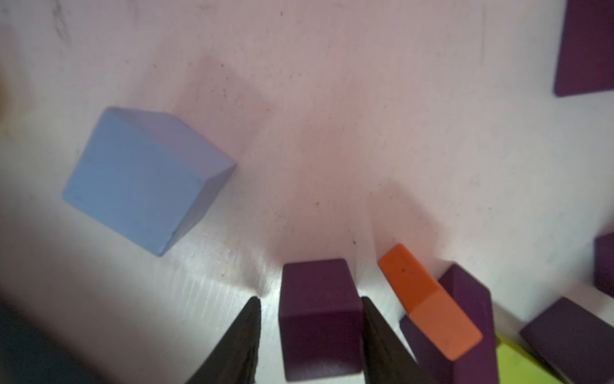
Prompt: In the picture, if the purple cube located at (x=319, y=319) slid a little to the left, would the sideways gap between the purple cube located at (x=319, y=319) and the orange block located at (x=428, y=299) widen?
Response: Yes

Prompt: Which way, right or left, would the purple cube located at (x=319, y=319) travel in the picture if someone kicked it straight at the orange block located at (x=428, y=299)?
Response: Right

